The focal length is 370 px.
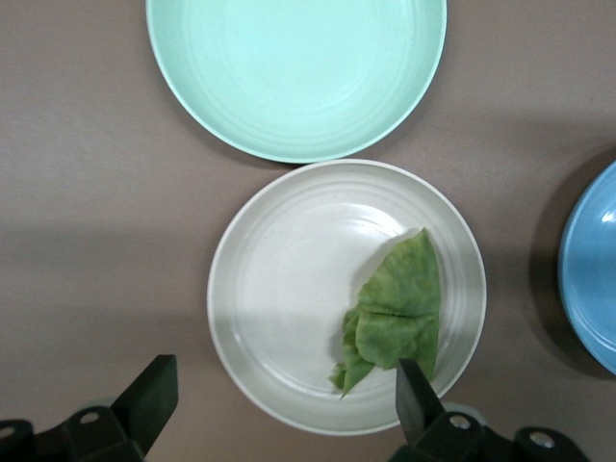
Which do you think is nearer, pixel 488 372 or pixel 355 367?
pixel 355 367

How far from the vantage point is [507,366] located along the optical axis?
298mm

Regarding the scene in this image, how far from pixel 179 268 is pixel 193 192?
58 millimetres

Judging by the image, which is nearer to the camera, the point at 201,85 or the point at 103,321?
the point at 201,85

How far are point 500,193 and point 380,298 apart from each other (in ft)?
0.415

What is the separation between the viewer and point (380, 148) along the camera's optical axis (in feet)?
0.924

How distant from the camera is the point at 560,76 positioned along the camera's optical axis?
0.284 meters

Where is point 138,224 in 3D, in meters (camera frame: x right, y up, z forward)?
(-0.129, 0.008, 0.277)

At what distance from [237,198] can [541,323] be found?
26.0 cm

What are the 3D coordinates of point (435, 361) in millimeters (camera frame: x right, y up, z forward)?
(93, -94, 276)

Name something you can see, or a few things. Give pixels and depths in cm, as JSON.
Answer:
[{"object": "lettuce", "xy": [395, 313], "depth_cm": 26.7}, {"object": "beige plate", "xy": [289, 260], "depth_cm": 28.0}]

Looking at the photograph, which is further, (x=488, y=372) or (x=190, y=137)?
(x=488, y=372)

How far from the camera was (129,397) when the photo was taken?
11.7cm

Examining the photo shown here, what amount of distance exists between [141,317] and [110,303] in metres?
0.025

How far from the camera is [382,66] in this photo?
271 mm

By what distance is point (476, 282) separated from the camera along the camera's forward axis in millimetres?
268

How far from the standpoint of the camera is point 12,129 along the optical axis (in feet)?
0.877

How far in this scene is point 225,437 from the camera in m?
0.291
